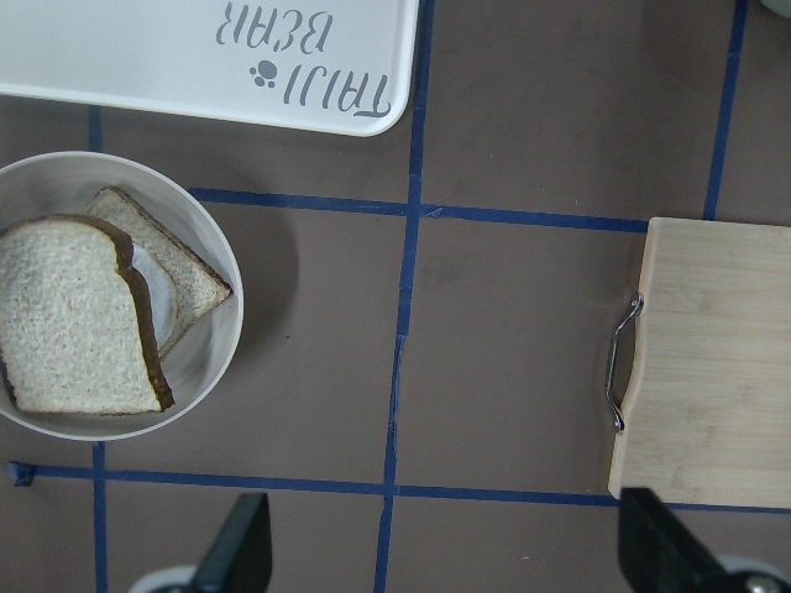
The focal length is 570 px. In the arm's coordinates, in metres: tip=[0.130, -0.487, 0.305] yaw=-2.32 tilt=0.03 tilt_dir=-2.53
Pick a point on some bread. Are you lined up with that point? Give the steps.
Bread: pixel (78, 345)
Spot straight below the gripper: (401, 323)
Offset right in the image ~ -0.208 m
Offset up in the image ~ 0.008 m (measured parallel to the ground, though from here the point appears below the landing spot)
Image right, in the arm's axes = (cos(yaw), sin(yaw)) = (cos(-2.32), sin(-2.32)) = (-0.681, -0.732)
Image up, in the arm's axes = (-sin(yaw), cos(yaw)) = (0.732, -0.681)
Move = offset right * image right + offset up * image up = -0.208 * (-0.681, -0.732) + 0.008 * (0.732, -0.681) = (0.148, 0.147) m
New position = tip + move = (0.130, -0.487) + (0.148, 0.147) = (0.278, -0.340) m
Length of the move = sqrt(0.148**2 + 0.147**2) = 0.209 m
Lined up (within 0.02 m)? 0.209 >= 0.02, so no
